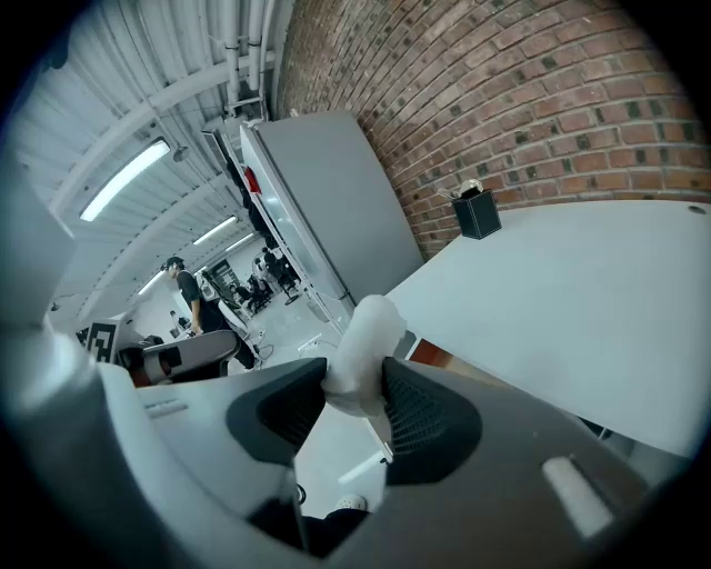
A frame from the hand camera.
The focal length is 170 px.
Query: With pixel (403, 126) as zero, what's the depth of pixel (258, 272) (inches)? Digits only.
Result: 149.1
Query: distance camera pixel (439, 215)
(Unit: inches) Digits only.
Result: 29.5
Query: In this image, is pixel (361, 185) over 70 inches away from the camera?
Result: No.
Query: Compared with pixel (261, 305), is pixel (398, 246) farther from the camera?
Result: No.
Query: What's the distance to pixel (481, 303) from the camera position (inches)? Digits only.
Result: 9.2
